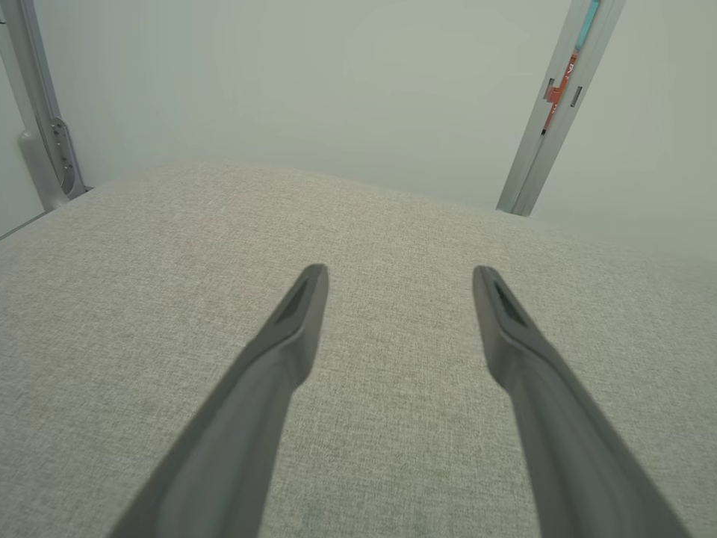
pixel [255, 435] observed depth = 6 centimetres
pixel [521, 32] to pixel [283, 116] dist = 46 centimetres
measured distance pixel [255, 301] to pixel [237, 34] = 62 centimetres
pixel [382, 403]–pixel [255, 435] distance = 15 centimetres
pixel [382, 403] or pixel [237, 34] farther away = Pixel [237, 34]
